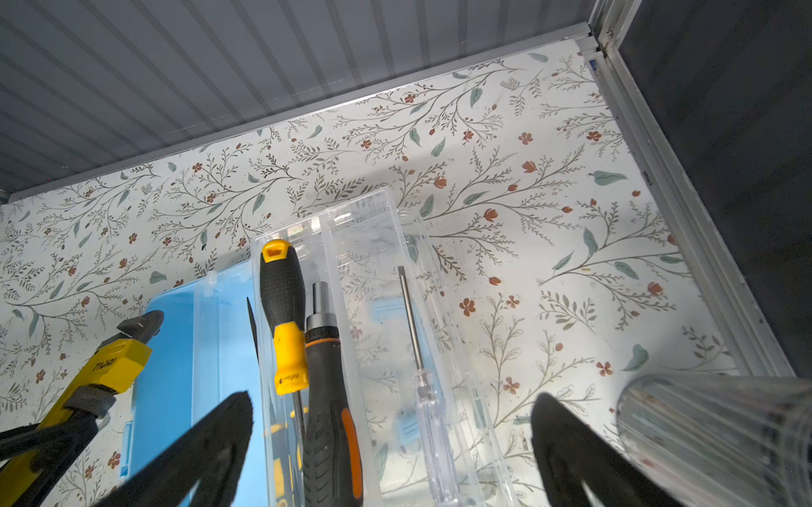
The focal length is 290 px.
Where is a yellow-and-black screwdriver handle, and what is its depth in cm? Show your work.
Position in the image: (280, 271)
Edge pixels: (274, 240), (298, 390)
Apparent size = sqrt((298 - 274)**2 + (390 - 240)**2) = 152 px
Actual size ~ 10.4 cm
Depth = focal length * actual size / apparent size = 290 * 10.4 / 152 = 19.8 cm
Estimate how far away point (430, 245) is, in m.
0.339
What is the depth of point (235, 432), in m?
0.084
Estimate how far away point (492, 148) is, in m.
0.363
